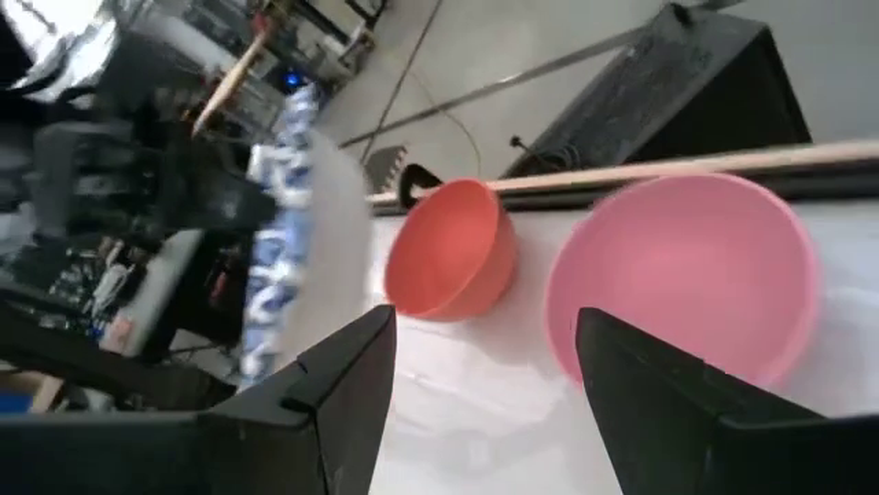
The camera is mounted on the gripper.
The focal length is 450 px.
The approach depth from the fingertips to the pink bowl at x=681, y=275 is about 18.8 centimetres.
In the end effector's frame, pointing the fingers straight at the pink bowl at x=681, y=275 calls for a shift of 15.1 centimetres to the right and 6.5 centimetres down.
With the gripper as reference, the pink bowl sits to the right.
